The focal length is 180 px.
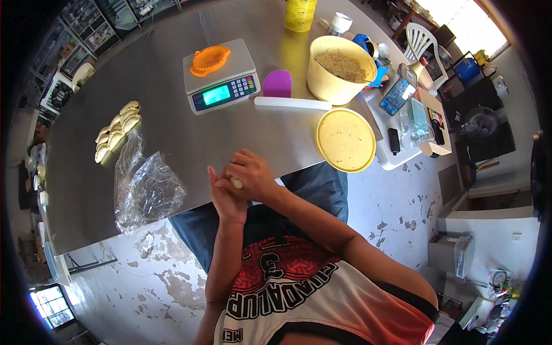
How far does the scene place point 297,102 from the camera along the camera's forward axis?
1.584 feet

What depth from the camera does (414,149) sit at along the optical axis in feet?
1.815

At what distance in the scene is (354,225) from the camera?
4.337ft

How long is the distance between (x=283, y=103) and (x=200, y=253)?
1.694 ft

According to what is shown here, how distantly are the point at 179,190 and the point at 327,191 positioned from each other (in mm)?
423

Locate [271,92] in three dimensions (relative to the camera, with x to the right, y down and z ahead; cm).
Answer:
(-1.4, -25.3, 48.8)

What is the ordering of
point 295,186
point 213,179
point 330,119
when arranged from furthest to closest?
point 295,186
point 330,119
point 213,179

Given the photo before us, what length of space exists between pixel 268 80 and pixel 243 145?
110.6cm

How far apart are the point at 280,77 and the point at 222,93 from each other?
0.183 metres

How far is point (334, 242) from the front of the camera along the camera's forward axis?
1.237ft

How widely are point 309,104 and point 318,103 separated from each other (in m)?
0.029

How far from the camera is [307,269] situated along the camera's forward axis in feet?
1.166

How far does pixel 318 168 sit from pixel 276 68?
16.45 inches

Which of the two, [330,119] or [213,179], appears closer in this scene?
[213,179]

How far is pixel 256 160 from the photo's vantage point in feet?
1.095

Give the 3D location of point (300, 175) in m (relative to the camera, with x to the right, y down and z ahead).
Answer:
(0.080, -0.004, 0.582)

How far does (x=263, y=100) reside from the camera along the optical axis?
18.74 inches

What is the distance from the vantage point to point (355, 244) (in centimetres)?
35.0

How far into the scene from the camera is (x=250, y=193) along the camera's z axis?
0.336 m

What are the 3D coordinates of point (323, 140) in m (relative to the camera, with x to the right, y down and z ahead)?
(0.134, -0.101, 0.478)

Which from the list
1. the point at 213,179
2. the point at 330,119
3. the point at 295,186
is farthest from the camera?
the point at 295,186
